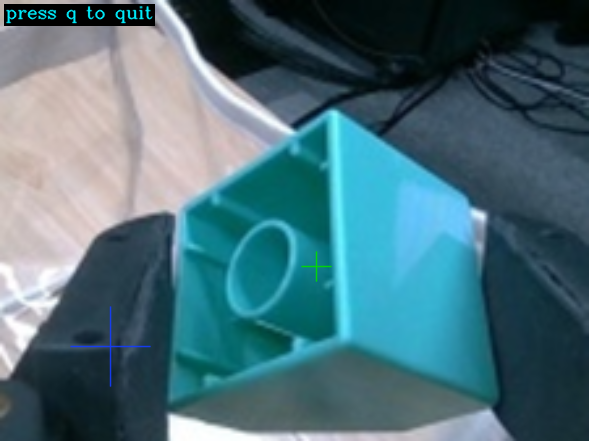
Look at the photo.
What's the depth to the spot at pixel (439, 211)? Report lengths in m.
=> 0.10
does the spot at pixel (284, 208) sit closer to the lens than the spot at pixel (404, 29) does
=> Yes
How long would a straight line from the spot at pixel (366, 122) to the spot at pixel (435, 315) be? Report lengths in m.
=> 1.62
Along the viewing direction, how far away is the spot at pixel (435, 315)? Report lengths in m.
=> 0.09
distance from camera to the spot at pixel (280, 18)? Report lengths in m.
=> 1.76
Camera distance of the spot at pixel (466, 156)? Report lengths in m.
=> 1.66
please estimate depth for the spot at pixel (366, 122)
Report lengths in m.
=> 1.69
